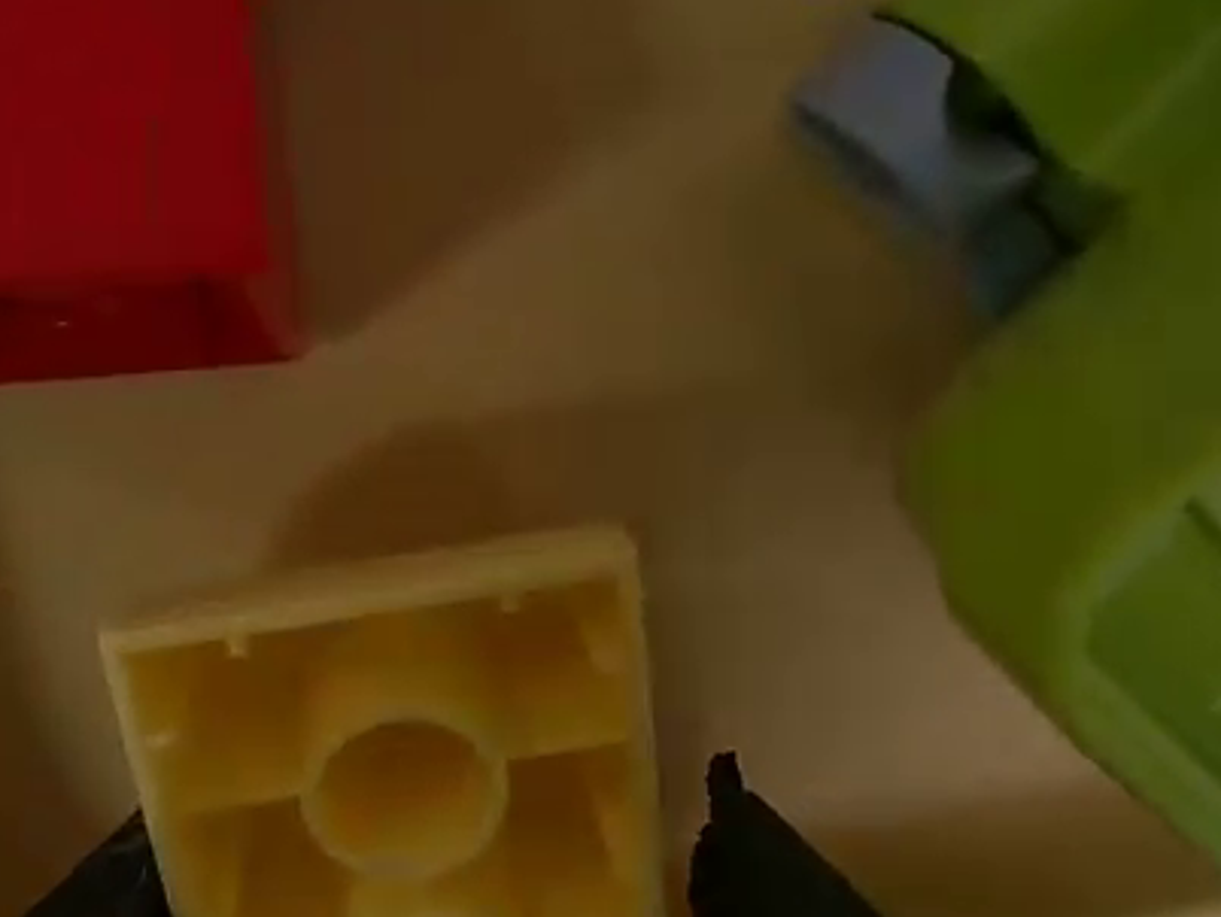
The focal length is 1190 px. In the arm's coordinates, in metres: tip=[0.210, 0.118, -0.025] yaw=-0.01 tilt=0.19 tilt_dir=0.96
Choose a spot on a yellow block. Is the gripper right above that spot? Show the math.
Yellow block: pixel (235, 906)
Where the gripper would land: (445, 860)
Offset right in the image ≈ -0.016 m
Offset up in the image ≈ 0.007 m, ignoring height (the point only appears below the landing spot because of the viewpoint)
Image right, in the arm's axes = (cos(yaw), sin(yaw)) = (cos(-0.01), sin(-0.01)) = (1.000, -0.010)
Image up, in the arm's axes = (-sin(yaw), cos(yaw)) = (0.010, 1.000)
Move = offset right * image right + offset up * image up = -0.016 * (1.000, -0.010) + 0.007 * (0.010, 1.000) = (-0.016, 0.007) m
Goal = tip + move = (0.210, 0.118) + (-0.016, 0.007) = (0.194, 0.125) m
Distance to move = sqrt((-0.016)^2 + 0.007^2) = 0.017 m
Lined up (within 0.02 m)? 0.017 < 0.02, so yes
